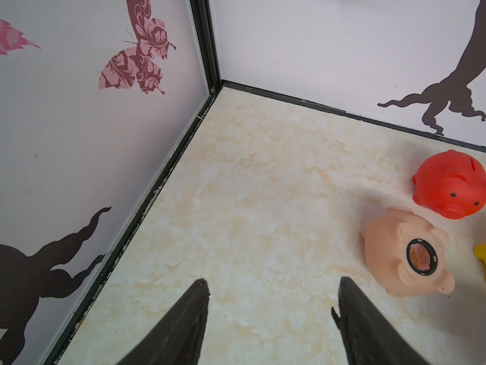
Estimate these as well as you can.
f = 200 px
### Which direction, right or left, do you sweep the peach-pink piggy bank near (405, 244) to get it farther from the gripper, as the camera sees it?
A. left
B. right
B.

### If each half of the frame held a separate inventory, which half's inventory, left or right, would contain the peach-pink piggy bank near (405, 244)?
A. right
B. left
A.

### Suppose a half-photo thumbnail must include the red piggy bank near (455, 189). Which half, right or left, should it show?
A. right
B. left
A.

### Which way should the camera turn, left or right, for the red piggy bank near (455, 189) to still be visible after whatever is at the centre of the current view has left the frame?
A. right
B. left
A.

